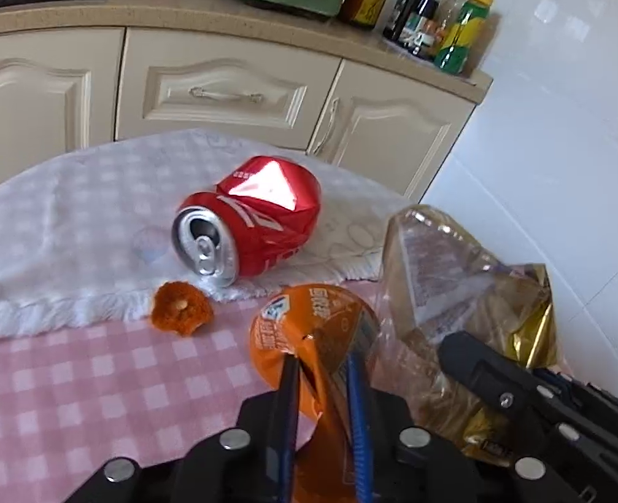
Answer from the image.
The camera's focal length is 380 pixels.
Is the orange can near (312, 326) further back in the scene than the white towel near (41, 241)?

no

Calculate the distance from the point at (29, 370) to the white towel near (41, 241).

96 millimetres

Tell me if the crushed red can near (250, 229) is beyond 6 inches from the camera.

yes

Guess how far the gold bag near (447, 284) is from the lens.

162 millimetres

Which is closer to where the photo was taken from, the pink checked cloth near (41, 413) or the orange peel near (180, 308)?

the pink checked cloth

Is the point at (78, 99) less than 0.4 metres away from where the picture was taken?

no

